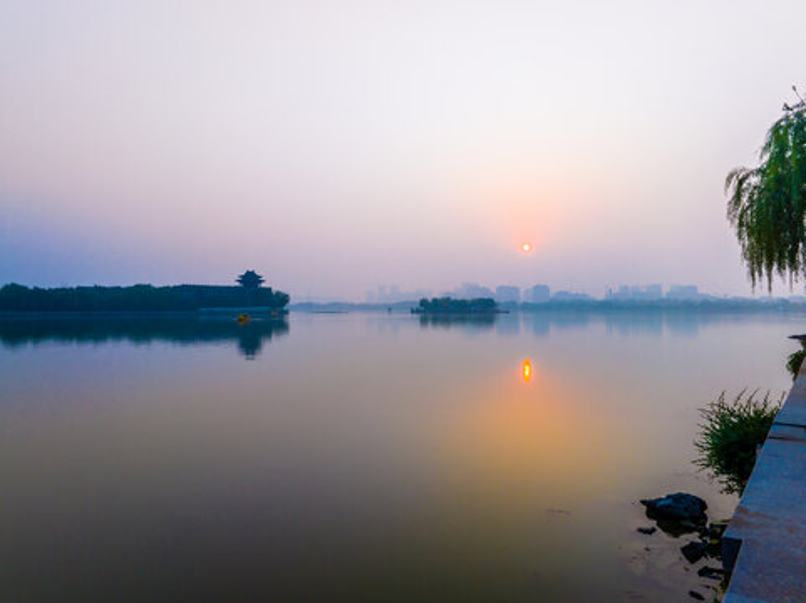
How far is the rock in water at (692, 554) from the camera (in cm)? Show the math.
Edges: (684, 557), (706, 544)
True size ≈ 33.7 cm
Apparent size = √((706 − 684)² + (557 − 544)²) = 26 px
Focal length ≈ 470 px
Distance from the camera = focal length × true size / apparent size = 470 × 33.7 / 26 = 609.2 cm
